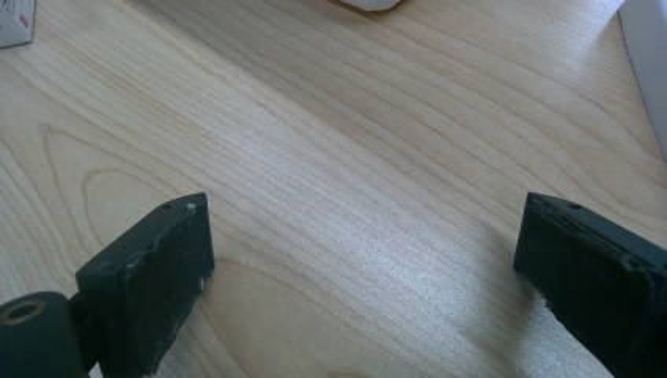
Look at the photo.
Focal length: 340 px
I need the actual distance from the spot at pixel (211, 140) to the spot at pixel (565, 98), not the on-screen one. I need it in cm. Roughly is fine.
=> About 13 centimeters, straight-line.
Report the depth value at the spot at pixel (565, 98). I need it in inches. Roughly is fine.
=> Looks like 5 inches.
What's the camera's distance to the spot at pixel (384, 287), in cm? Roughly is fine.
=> Roughly 10 centimeters.
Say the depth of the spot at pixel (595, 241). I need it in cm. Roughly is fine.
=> Close to 7 centimeters.
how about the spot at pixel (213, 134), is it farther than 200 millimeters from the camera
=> No
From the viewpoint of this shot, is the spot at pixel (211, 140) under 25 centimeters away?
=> Yes
